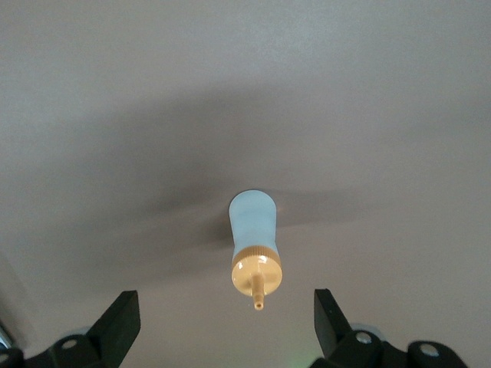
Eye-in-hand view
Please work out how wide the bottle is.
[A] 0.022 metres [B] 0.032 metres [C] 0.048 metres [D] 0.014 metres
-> [C]
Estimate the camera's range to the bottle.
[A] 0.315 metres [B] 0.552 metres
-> [A]
